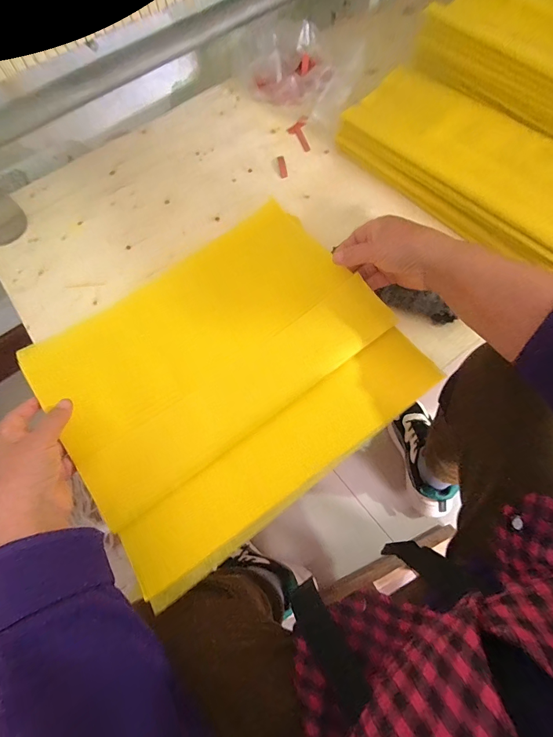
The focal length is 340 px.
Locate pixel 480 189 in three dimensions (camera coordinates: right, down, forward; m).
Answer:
(0.260, -0.229, 0.431)

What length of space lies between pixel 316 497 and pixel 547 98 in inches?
29.51

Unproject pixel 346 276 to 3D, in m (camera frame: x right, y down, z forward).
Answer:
(0.081, -0.107, 0.395)

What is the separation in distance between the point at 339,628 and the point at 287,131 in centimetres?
69.0

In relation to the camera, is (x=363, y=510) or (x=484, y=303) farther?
(x=363, y=510)

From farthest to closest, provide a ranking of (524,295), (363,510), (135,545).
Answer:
(363,510)
(135,545)
(524,295)

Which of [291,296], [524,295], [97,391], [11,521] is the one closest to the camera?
[11,521]

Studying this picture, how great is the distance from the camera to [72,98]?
559 millimetres

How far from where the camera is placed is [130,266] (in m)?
0.489

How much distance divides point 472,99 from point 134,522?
68.5 cm

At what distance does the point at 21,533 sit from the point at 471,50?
0.731 meters

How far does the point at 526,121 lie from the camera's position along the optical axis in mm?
452

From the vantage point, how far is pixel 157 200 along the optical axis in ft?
1.744

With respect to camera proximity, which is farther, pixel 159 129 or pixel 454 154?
pixel 159 129

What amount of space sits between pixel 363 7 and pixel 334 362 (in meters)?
0.952

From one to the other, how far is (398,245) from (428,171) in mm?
220

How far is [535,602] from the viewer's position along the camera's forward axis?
208 millimetres

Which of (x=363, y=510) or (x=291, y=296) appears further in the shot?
(x=363, y=510)

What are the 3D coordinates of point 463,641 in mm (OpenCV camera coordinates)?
(106, 154, 191)

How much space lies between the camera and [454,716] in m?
0.172

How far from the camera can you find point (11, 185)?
1.900 ft

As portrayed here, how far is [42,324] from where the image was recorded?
1.495ft

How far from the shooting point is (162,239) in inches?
19.97
